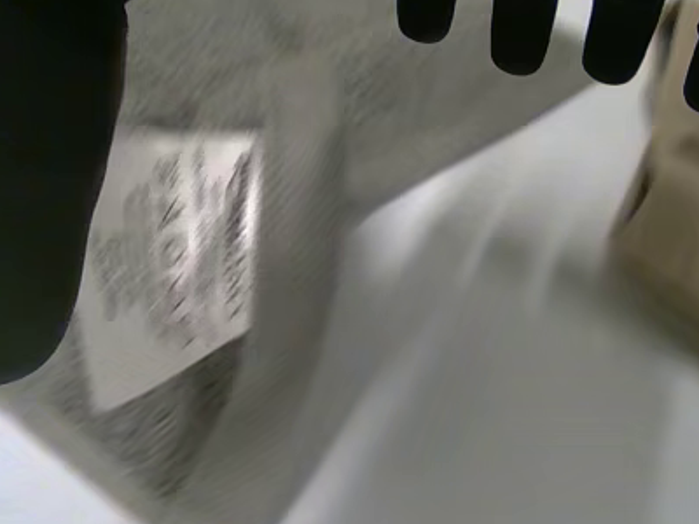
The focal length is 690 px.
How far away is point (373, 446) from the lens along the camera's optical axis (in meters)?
0.195

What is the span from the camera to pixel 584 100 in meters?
0.336

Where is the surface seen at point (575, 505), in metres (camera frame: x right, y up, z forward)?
(0.064, -0.069, 0.186)

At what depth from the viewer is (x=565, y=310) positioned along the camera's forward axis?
0.233 metres

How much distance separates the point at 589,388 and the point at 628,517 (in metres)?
0.042

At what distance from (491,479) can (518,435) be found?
17 millimetres

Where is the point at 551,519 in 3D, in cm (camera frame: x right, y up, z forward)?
(5.6, -7.2, 18.3)

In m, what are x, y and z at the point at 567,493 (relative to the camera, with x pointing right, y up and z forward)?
(0.062, -0.066, 0.189)

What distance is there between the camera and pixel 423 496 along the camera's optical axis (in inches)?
7.33

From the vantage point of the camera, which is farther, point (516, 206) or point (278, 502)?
point (516, 206)

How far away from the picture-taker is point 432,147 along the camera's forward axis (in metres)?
0.283

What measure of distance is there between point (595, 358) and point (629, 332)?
0.018m

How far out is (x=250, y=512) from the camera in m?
0.182

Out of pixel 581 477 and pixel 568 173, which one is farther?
pixel 568 173

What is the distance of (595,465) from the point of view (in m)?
0.194

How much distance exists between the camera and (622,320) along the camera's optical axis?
23.1 centimetres

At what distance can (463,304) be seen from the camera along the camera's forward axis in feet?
0.761

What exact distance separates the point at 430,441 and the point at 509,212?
0.346 ft

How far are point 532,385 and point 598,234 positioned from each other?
79 millimetres

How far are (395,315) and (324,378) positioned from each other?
0.113 feet

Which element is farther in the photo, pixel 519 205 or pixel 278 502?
pixel 519 205
